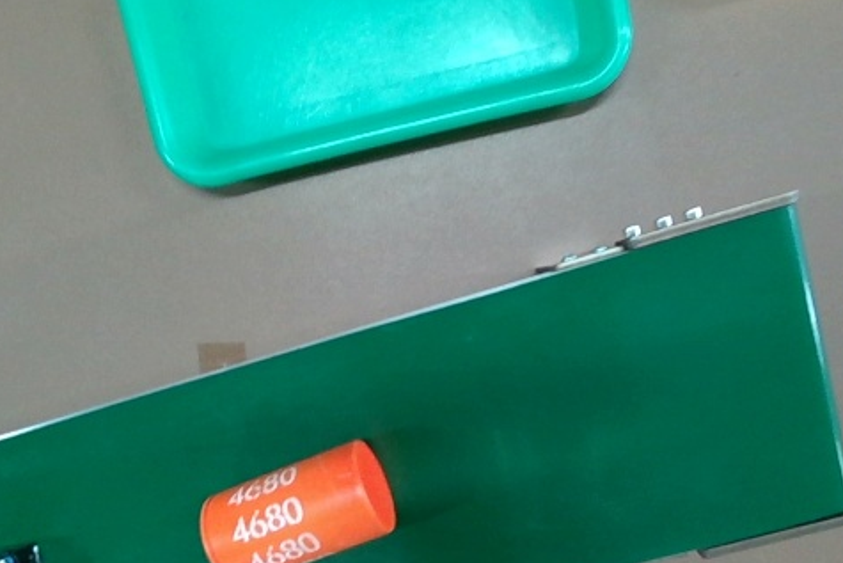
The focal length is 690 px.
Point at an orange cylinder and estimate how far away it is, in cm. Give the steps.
Pixel: (327, 505)
Endpoints: (204, 549), (386, 482)
Apparent size = sqrt((386 - 204)^2 + (549 - 482)^2) = 194 px
True size: about 8.7 cm
Distance = focal length * true size / apparent size = 690 * 8.7 / 194 = 30.9 cm
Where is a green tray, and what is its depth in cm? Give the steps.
Pixel: (279, 63)
Endpoints: (137, 71), (620, 71)
Apparent size = 620 - 137 = 483 px
True size: about 24.9 cm
Distance = focal length * true size / apparent size = 690 * 24.9 / 483 = 35.6 cm
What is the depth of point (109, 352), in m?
0.413
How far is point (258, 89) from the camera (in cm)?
37.8
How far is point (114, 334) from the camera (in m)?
0.411
